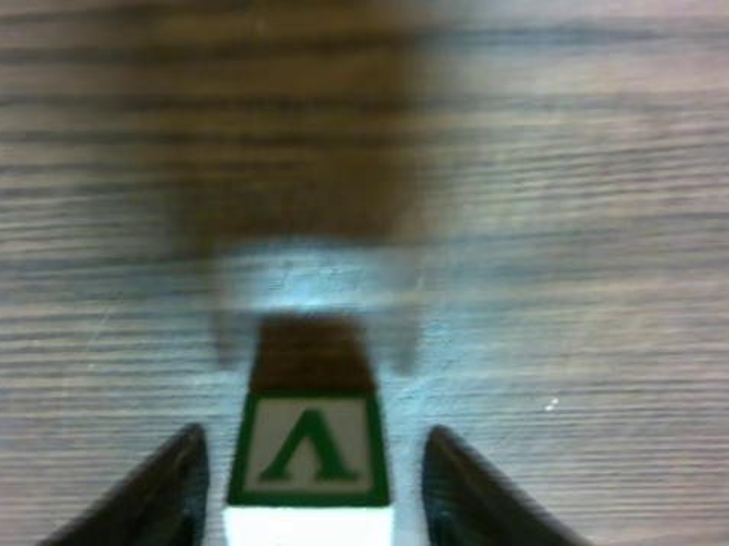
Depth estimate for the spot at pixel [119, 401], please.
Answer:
0.108 m
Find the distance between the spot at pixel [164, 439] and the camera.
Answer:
0.114 m
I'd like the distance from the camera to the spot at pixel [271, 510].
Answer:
0.084 m
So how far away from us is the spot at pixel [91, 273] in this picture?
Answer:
0.092 m
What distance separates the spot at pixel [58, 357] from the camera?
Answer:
0.101 m
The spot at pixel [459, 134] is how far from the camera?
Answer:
0.085 m
